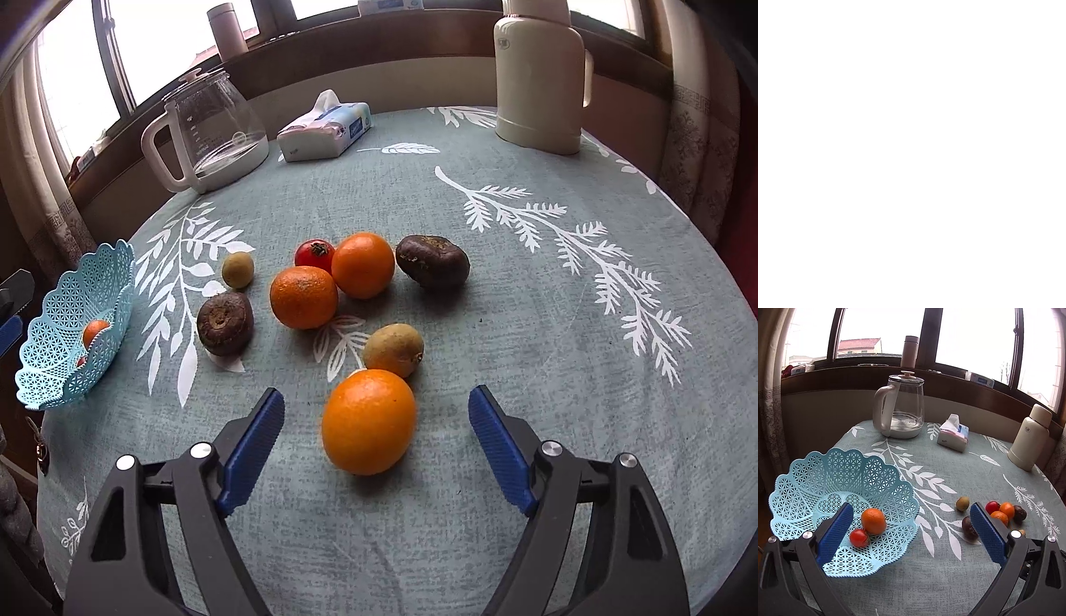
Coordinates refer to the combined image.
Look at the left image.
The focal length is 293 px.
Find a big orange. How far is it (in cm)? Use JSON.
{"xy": [369, 422], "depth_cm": 10.0}
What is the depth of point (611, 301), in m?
0.141
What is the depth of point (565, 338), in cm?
13.5
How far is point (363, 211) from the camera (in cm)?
24.0
